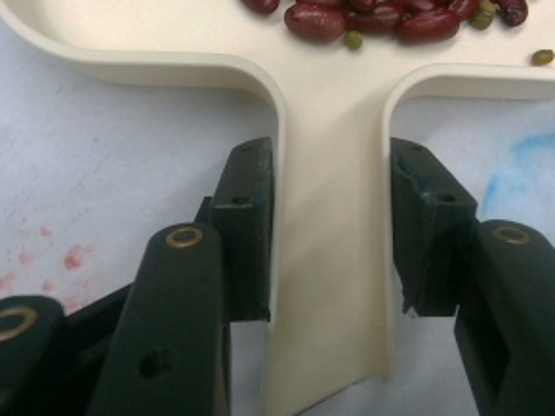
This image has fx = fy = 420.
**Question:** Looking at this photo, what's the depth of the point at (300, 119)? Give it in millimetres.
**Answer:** The depth of the point at (300, 119) is 104 millimeters.

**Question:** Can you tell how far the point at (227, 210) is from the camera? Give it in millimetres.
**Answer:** The camera depth at the point at (227, 210) is 71 millimeters.

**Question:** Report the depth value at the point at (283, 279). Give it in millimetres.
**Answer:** The depth of the point at (283, 279) is 95 millimeters.

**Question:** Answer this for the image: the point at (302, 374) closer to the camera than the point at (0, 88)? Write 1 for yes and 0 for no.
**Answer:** 1

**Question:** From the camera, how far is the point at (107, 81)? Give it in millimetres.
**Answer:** The point at (107, 81) is at a depth of 115 millimeters.

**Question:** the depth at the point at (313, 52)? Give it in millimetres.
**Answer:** From the lens, the point at (313, 52) is about 107 millimeters away.

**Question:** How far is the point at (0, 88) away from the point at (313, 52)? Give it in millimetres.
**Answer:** The distance of the point at (0, 88) from the point at (313, 52) is about 89 millimeters.

